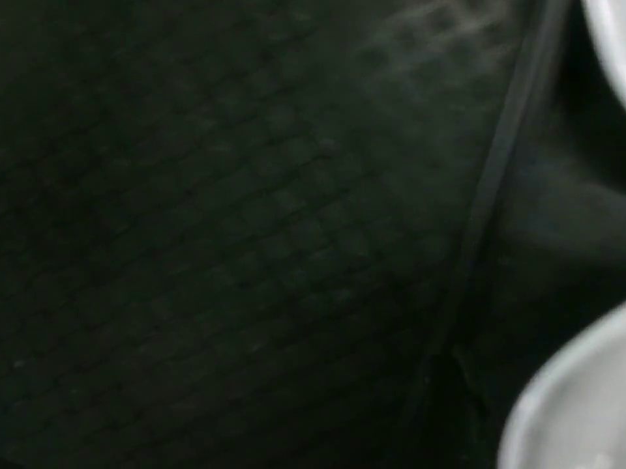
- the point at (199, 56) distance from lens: 17.5cm
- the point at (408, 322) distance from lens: 17.1cm
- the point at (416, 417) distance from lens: 17.3cm
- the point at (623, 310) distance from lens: 13.4cm
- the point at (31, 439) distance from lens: 20.3cm
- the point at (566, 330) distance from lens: 16.2cm
